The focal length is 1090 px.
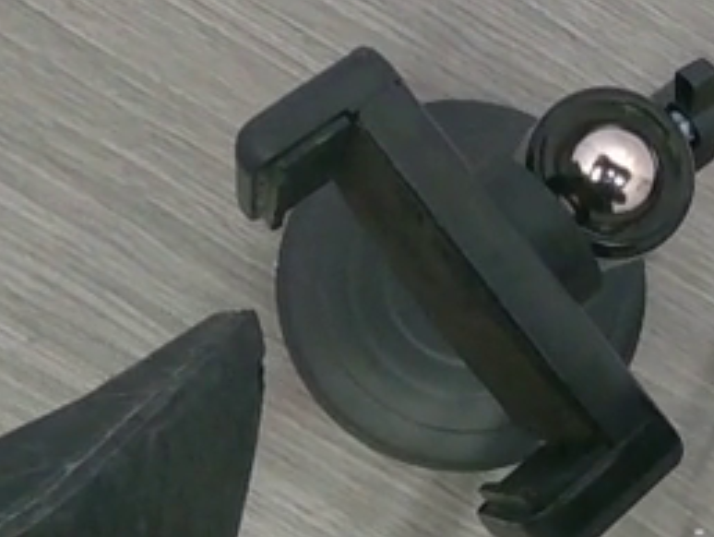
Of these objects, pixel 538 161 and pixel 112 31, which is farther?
pixel 112 31

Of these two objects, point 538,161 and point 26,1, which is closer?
point 538,161

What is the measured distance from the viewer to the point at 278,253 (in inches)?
13.03

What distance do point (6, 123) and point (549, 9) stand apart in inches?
6.71

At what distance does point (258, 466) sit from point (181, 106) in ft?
0.362

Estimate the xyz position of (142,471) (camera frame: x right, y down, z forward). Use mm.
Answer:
(-19, 19, 104)

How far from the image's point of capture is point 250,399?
5.72 inches

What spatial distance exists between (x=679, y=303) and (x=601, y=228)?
19.0cm

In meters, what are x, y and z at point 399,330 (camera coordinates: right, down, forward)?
(0.013, 0.018, 0.314)

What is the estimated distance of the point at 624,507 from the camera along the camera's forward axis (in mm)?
148

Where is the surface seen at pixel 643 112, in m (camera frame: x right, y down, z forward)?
(0.044, -0.024, 0.162)

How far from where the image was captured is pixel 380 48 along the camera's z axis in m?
0.342

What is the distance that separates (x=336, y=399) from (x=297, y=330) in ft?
0.075

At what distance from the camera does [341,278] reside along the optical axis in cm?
31.6

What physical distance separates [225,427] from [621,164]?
0.231 ft

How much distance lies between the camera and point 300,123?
147 mm

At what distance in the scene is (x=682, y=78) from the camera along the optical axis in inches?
6.65

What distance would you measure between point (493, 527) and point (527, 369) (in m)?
0.028

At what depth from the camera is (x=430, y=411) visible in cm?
31.5

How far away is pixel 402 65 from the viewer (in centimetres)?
34.2
